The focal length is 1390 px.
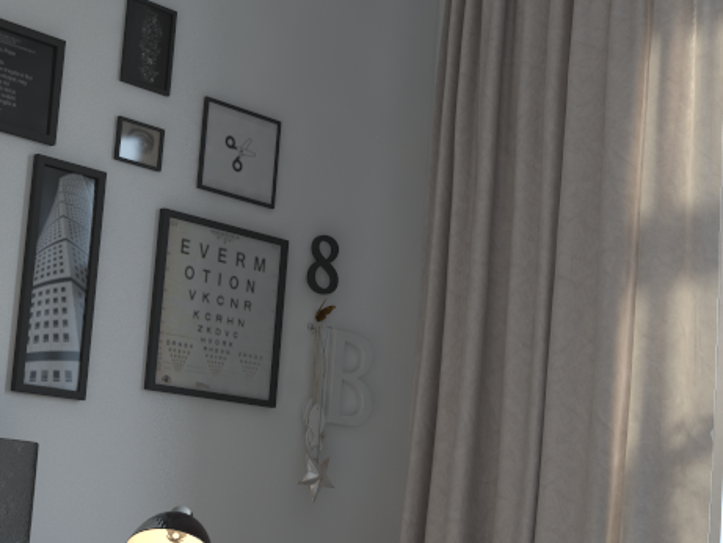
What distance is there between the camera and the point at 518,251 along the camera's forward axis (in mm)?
3235

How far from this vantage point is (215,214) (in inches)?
133

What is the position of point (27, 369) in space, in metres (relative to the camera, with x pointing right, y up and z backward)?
(-0.69, -0.21, -2.98)

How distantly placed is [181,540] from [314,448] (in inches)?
37.0

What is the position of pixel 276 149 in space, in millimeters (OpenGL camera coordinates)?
(-203, 296, -3500)

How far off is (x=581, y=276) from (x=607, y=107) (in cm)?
38

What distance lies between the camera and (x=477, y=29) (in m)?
3.52

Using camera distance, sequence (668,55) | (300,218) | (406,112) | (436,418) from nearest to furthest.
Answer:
(668,55)
(436,418)
(300,218)
(406,112)

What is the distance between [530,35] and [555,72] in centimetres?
15

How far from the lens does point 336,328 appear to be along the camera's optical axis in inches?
141

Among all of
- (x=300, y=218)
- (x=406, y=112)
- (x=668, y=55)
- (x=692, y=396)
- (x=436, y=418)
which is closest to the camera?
(x=692, y=396)

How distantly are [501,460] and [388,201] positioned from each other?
0.91m

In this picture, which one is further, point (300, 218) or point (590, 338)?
point (300, 218)

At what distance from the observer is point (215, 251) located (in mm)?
3344

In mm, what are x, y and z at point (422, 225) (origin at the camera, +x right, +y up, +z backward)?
(169, 126, -3838)

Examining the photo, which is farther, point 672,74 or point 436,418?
point 436,418

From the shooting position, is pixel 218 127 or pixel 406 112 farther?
pixel 406 112

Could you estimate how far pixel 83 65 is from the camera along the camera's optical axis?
3.17 m

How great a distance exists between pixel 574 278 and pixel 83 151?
3.63ft

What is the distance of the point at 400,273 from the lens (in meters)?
3.76

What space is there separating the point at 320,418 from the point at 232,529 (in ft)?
1.17

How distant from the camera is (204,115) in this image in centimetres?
336

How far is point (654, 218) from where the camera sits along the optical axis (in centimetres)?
295
